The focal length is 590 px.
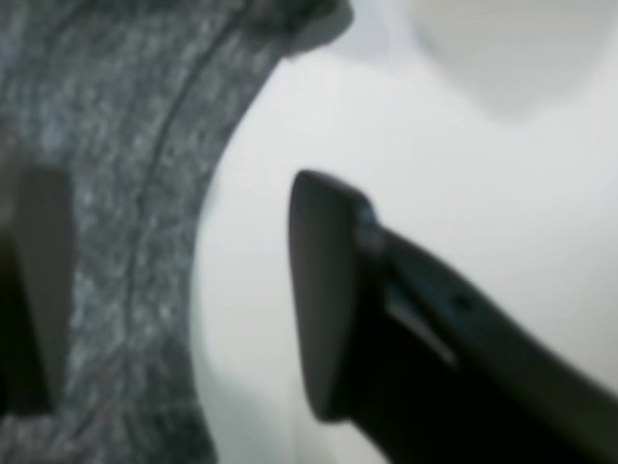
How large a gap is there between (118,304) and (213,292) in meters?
0.026

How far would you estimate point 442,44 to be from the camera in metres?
0.201

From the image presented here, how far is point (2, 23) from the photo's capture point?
0.486ft

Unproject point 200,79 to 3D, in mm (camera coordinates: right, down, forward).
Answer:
(-31, -44, 169)

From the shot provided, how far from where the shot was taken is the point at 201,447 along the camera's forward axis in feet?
0.451

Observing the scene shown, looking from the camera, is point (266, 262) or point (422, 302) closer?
point (422, 302)

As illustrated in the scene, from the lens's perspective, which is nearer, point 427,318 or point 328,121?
point 427,318

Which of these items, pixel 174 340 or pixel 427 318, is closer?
pixel 427 318

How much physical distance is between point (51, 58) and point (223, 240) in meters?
0.069

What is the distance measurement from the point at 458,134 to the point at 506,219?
29mm

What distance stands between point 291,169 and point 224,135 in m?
0.021

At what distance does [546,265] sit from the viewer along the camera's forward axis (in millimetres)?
194

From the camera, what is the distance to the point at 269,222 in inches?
6.54

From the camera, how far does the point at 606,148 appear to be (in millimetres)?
213

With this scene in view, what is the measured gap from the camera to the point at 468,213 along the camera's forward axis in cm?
18.9

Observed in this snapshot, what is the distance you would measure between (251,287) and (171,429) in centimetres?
4.4

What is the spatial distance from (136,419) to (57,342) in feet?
0.174

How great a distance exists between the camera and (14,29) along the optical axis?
14.9cm

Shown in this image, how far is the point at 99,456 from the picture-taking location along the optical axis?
0.432 feet

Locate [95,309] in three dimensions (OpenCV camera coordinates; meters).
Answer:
(-0.054, 0.020, 0.143)

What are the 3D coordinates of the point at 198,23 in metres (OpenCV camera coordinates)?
(-0.032, -0.060, 0.171)
